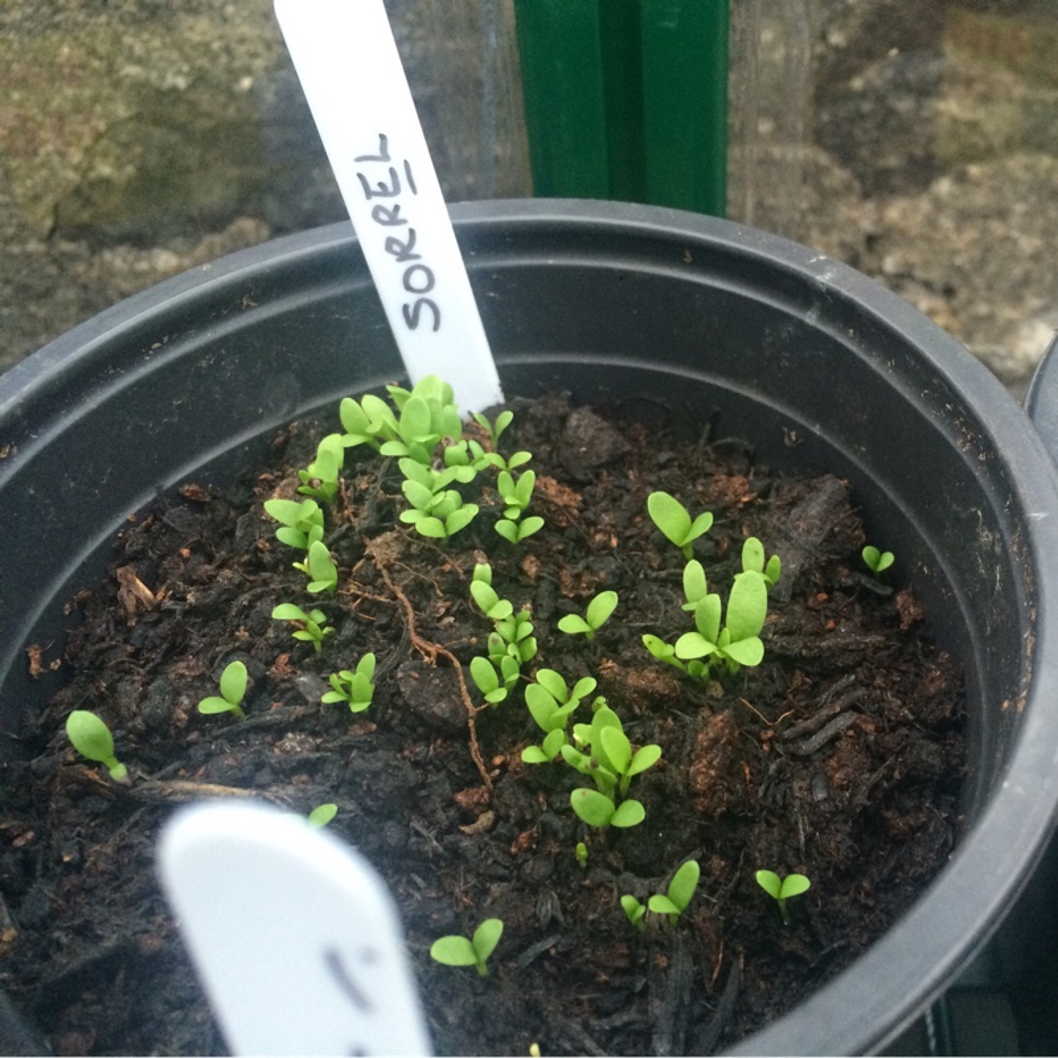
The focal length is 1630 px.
How wide is the small green sprout at (733, 628), for grasping purposes? (in cm)
Answer: I'd say 1.4 centimetres.
How wide is the green seedling at (609, 753) where the fingers would close on it? (in cm)
Answer: My estimate is 1.2 centimetres.
What's the 3D distance the small green sprout at (733, 628) to the green seedling at (609, 753)? (in cm)
Answer: Around 3.3 centimetres.
Give me the range from the camera to the small green sprout at (733, 628). (in cm)
Answer: Maybe 27.3 centimetres.
